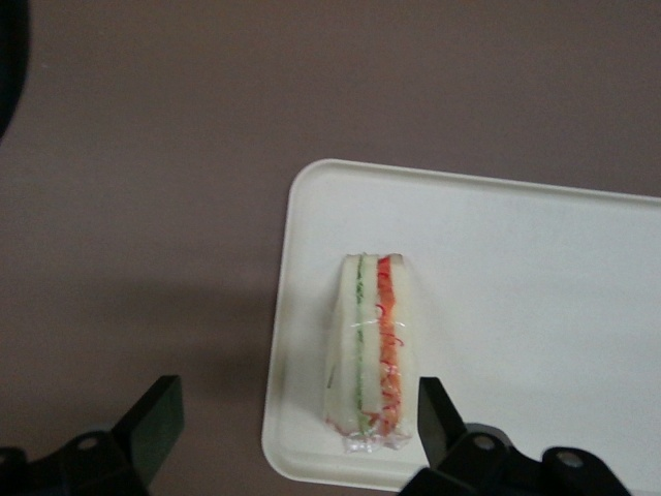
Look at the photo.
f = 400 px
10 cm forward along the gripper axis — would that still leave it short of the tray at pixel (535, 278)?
Yes
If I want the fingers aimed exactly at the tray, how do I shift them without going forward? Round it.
18 cm to the right / 0 cm up
